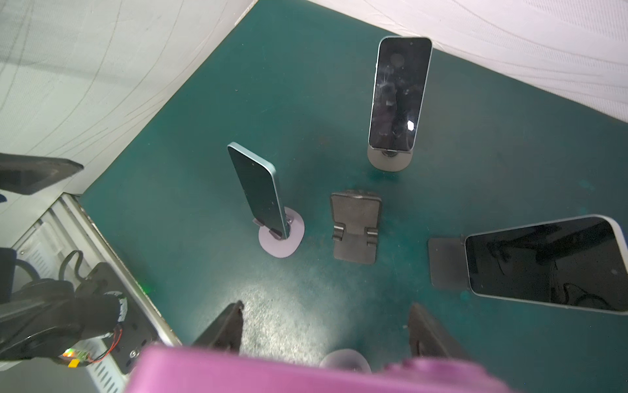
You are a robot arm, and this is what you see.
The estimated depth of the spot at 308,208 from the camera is 41.0 cm.
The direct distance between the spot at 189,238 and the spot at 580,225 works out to 54.8 cm.
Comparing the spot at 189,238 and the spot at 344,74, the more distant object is the spot at 344,74.
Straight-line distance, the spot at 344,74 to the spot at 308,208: 29.6 cm.
